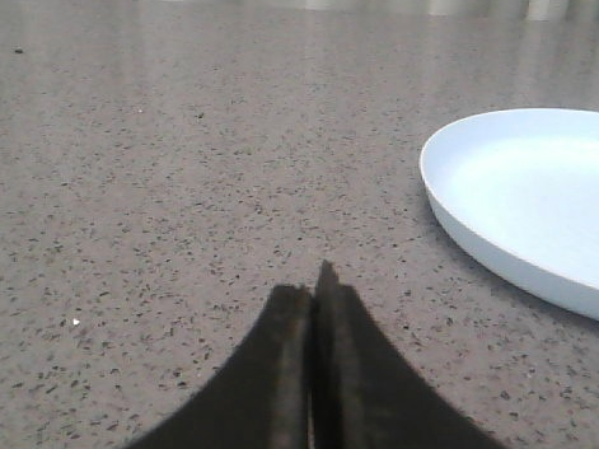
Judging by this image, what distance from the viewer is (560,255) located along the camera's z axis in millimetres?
265

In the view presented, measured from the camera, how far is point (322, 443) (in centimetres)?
9.5

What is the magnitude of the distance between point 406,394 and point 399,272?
0.173m

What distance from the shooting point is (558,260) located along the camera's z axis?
262 mm

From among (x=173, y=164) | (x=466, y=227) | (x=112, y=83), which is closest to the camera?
(x=466, y=227)

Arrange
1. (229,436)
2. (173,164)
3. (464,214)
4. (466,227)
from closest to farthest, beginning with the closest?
1. (229,436)
2. (466,227)
3. (464,214)
4. (173,164)

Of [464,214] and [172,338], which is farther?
[464,214]

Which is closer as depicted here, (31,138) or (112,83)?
(31,138)

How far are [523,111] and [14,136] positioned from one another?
11.34 inches

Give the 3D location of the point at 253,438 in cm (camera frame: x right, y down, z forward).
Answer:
(-0.5, 2.3, 6.9)

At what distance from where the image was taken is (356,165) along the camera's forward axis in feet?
1.098

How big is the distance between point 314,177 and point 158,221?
0.085 meters

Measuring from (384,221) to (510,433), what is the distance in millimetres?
120

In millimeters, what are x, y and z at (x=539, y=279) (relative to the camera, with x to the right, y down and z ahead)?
(87, 20, 226)

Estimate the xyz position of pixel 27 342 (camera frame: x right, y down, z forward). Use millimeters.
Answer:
(-89, 38, 211)

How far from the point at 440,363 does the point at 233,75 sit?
12.23 inches

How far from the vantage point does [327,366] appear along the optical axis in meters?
0.097

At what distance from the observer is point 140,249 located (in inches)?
10.21

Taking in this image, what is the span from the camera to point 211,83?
443 millimetres

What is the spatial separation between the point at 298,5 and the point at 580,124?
0.402 m

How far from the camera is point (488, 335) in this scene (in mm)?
221

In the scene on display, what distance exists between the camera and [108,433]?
0.595ft
